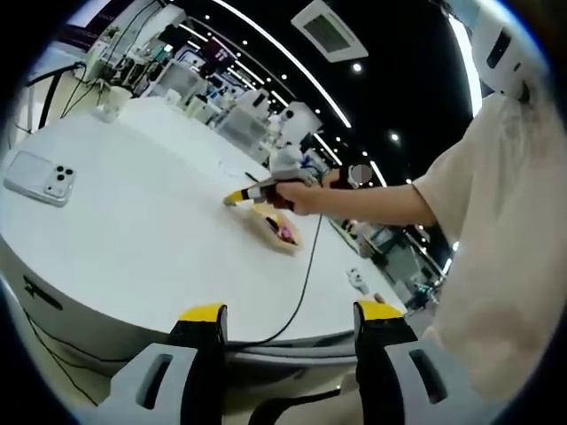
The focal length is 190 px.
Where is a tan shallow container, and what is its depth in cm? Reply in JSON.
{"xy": [276, 243], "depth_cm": 47.4}
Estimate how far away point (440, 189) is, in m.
0.259
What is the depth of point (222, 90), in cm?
479.1
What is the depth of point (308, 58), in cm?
285.7
